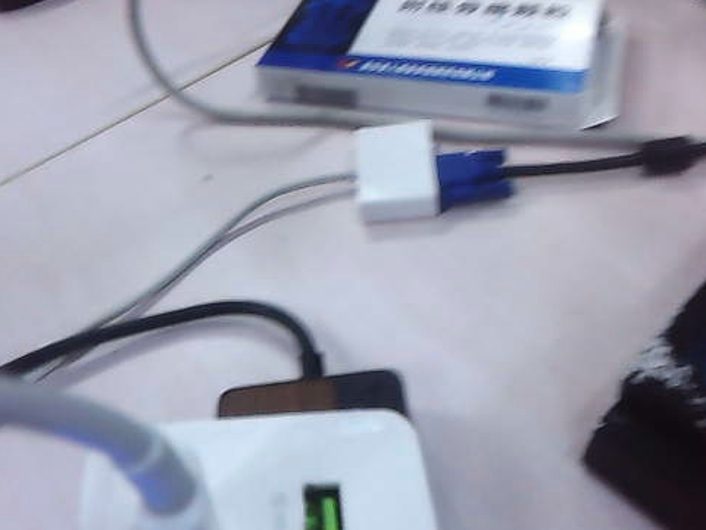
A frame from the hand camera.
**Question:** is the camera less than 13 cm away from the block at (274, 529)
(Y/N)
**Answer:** Y

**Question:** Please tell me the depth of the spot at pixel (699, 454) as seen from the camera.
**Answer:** The camera is 20.9 cm from the spot at pixel (699, 454).

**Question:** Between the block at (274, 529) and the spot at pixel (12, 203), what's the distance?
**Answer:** I get 36.6 cm.

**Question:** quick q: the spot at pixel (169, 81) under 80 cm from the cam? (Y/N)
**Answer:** Y

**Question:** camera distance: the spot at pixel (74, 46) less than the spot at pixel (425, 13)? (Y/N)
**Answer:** N

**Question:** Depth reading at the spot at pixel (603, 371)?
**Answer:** That's 26.8 cm.

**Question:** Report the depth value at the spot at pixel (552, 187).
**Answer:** Looks like 33.7 cm.

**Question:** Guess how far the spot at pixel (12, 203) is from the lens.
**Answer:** The depth is 38.6 cm.

